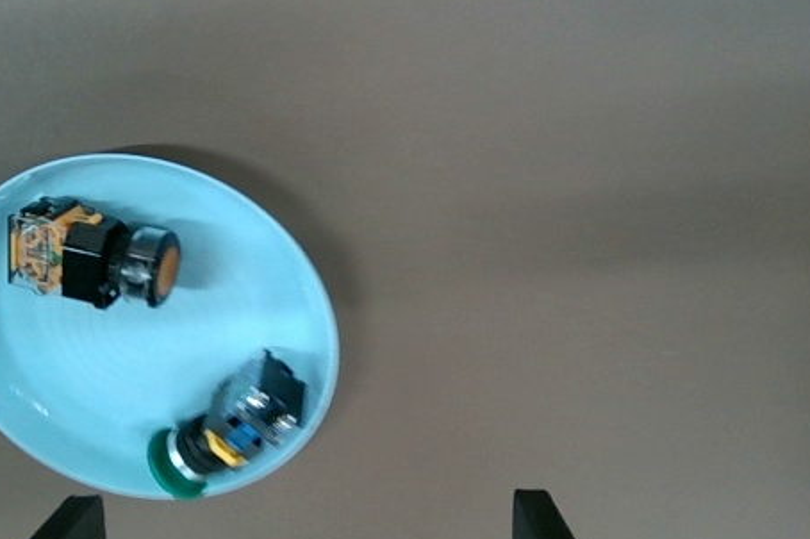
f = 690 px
Which side of the green-capped switch at (227,436) do I nudge, left or right, so it ends up closer to the middle of the image?
left
To get rid of the green-capped switch at (227,436) with a single half-width crop, which side should I cut away, left or right?
left
